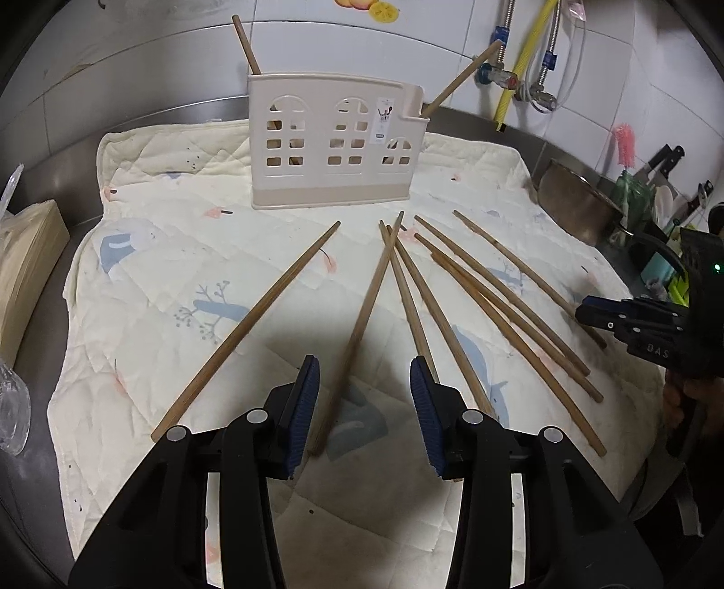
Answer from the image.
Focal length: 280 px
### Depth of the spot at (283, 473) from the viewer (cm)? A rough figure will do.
The camera is 6 cm from the spot at (283, 473).

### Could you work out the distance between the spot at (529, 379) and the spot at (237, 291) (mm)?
Straight line: 226 mm.

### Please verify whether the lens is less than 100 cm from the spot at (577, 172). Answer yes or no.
yes

